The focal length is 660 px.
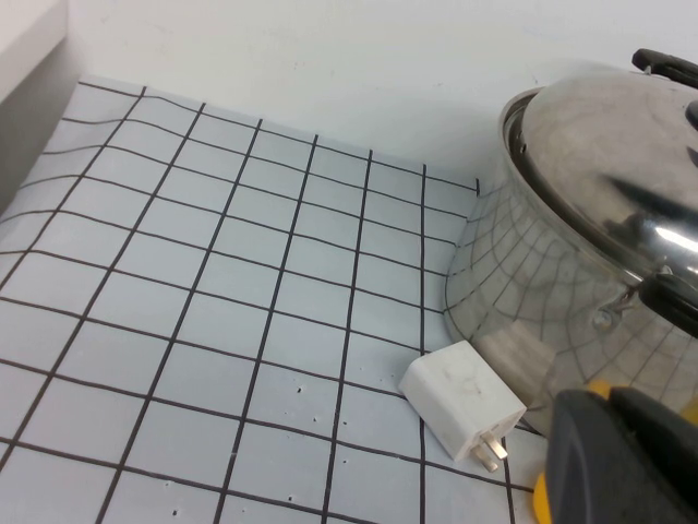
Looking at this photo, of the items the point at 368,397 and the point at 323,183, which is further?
the point at 323,183

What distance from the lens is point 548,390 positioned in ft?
1.254

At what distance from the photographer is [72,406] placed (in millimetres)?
332

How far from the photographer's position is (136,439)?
32.8 centimetres

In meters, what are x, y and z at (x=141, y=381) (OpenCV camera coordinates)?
(-0.109, 0.059, 0.353)

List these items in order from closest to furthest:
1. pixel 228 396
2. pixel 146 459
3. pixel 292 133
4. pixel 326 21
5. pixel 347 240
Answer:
pixel 146 459
pixel 228 396
pixel 347 240
pixel 326 21
pixel 292 133

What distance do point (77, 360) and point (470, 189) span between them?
370 millimetres

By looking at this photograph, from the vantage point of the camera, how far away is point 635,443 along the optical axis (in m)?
0.091

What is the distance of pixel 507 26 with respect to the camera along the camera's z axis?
52.8cm

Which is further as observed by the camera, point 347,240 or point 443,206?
point 443,206

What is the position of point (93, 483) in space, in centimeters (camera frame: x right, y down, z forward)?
(-11.6, 9.8, 30.6)

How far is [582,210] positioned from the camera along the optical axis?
0.323 meters

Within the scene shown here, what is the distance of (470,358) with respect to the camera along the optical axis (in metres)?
0.391

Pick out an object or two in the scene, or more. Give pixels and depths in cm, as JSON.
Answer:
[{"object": "white charger", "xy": [464, 399], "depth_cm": 36.5}]

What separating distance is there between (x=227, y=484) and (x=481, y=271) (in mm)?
197

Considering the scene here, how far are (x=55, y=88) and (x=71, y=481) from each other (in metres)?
0.396

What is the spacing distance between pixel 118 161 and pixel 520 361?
32.0cm

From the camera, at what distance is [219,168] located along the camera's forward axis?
20.39 inches
